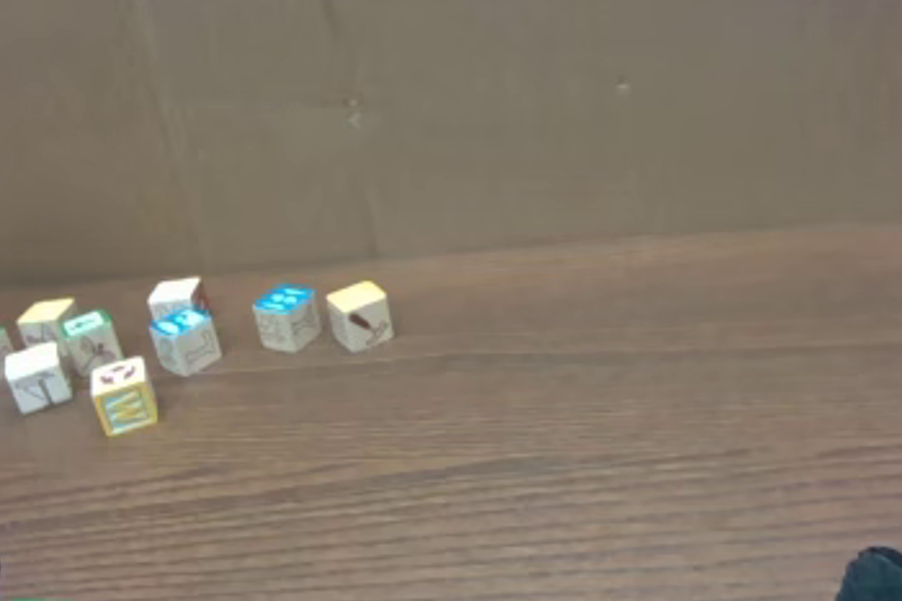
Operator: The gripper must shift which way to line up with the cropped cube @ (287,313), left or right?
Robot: left
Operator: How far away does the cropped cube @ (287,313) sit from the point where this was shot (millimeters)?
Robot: 530
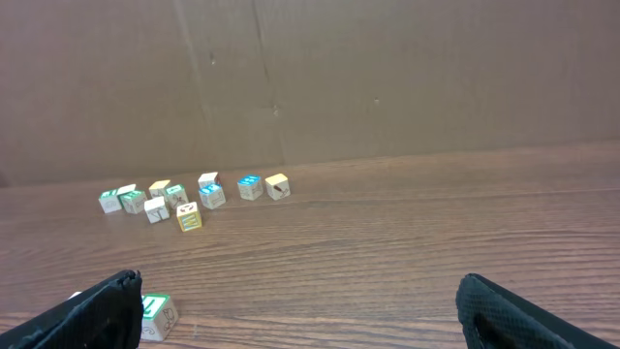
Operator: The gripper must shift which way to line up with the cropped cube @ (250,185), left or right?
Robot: left
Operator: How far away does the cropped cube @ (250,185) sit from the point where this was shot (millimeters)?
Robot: 530
